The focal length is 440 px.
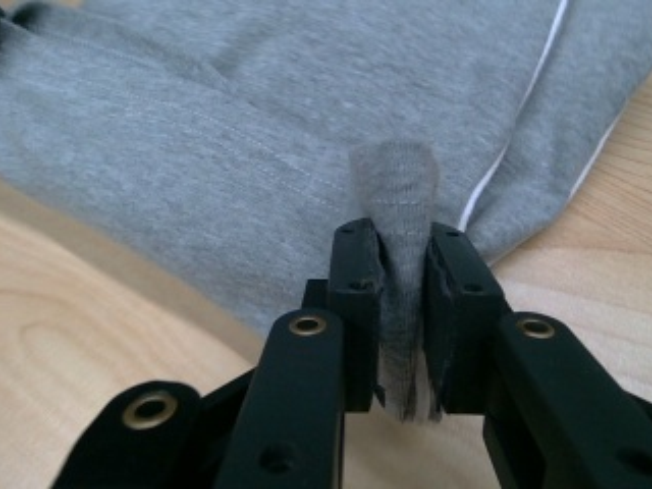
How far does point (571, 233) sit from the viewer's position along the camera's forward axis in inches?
5.63

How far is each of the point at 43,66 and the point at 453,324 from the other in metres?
0.18

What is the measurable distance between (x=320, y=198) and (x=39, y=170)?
0.10 metres

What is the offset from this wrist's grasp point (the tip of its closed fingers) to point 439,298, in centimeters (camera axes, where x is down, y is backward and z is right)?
(0.4, 2.9, 0.4)

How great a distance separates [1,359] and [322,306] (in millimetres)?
122

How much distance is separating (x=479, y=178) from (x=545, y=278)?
0.04 meters

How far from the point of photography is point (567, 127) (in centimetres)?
14.8

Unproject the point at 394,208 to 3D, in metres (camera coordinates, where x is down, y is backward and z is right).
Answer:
(-0.009, -0.107, 0.017)

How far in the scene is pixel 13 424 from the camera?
13.6cm

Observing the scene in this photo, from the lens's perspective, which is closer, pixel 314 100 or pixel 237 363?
pixel 237 363

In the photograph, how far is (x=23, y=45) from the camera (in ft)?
0.59

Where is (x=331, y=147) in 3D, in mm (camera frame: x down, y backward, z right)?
(-32, -147, 2)

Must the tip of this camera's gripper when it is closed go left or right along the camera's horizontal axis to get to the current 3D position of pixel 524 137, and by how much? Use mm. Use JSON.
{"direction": "right", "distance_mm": 51}

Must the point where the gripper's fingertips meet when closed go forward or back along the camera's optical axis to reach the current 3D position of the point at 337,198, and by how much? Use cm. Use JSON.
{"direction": "forward", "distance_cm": 1.9}

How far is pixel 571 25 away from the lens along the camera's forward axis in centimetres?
16.8

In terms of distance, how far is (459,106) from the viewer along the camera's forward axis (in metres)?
0.15

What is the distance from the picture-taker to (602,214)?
14.5cm

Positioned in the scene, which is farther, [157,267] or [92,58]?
[92,58]

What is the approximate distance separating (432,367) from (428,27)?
0.479 ft

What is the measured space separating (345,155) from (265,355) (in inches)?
3.62

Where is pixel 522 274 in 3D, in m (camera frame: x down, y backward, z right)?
(0.009, -0.135, 0.062)

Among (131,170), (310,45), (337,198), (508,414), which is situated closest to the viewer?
(508,414)

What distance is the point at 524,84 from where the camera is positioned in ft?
0.52

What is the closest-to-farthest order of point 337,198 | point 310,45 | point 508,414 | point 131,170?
point 508,414 < point 337,198 < point 131,170 < point 310,45

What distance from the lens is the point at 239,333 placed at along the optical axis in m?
0.14

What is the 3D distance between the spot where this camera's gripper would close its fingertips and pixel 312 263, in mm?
21

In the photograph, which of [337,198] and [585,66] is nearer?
[337,198]
